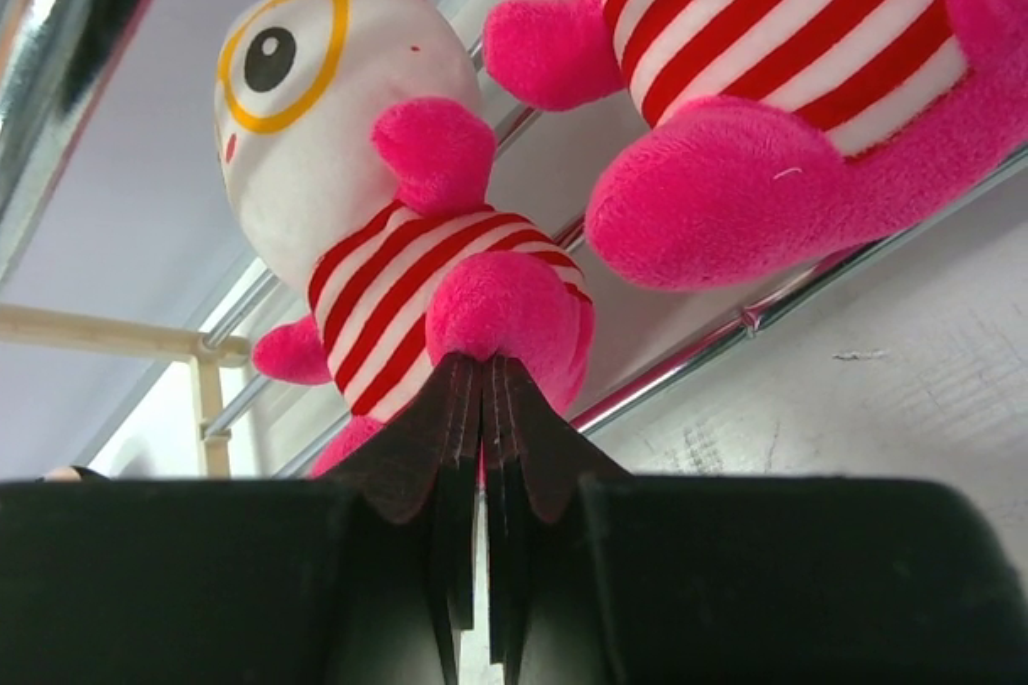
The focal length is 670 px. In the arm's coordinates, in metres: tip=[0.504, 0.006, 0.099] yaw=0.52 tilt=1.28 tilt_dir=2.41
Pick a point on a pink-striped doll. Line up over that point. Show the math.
Pink-striped doll: at (812, 36)
Where the gripper would land: (658, 389)
Error right in the image: about 0.076 m
Error up in the image: about 0.052 m
Image right, in the arm's axes = (cos(yaw), sin(yaw)) = (cos(0.52), sin(0.52)) = (0.868, 0.497)
Image up, in the arm's axes = (-sin(yaw), cos(yaw)) = (-0.497, 0.868)
Move = error right * image right + error up * image up = 0.076 * (0.868, 0.497) + 0.052 * (-0.497, 0.868) = (0.040, 0.083) m
Goal = tip + move = (0.504, 0.006) + (0.040, 0.083) = (0.544, 0.089) m
Distance to move = sqrt(0.040^2 + 0.083^2) = 0.092 m
Already lined up (within 0.02 m)? 0.092 >= 0.02, so no
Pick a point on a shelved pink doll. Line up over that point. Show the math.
Shelved pink doll: at (358, 149)
Where the gripper would land: (658, 389)
Error right in the image: about -0.036 m
Error up in the image: about 0.061 m
Image right, in the arm's axes = (cos(yaw), sin(yaw)) = (cos(0.52), sin(0.52)) = (0.868, 0.497)
Image up, in the arm's axes = (-sin(yaw), cos(yaw)) = (-0.497, 0.868)
Move = error right * image right + error up * image up = -0.036 * (0.868, 0.497) + 0.061 * (-0.497, 0.868) = (-0.062, 0.035) m
Goal = tip + move = (0.504, 0.006) + (-0.062, 0.035) = (0.442, 0.041) m
Distance to move = sqrt((-0.062)^2 + 0.035^2) = 0.071 m
Already lined up (within 0.02 m)? 0.071 >= 0.02, so no
